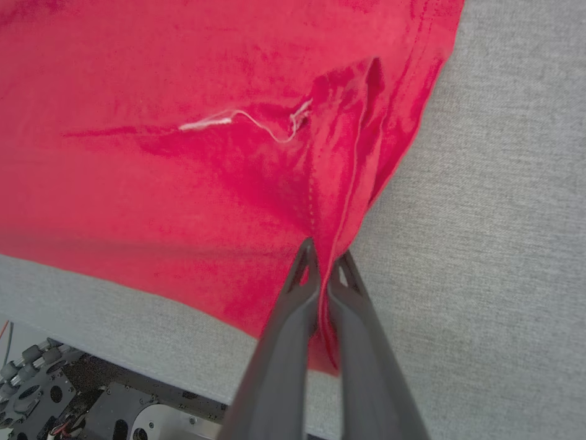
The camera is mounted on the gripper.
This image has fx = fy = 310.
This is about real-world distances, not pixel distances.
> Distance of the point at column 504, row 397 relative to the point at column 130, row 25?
~0.284m
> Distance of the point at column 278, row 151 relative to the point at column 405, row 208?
~0.067m
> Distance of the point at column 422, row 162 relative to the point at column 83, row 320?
~0.230m
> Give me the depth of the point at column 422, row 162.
~0.143m
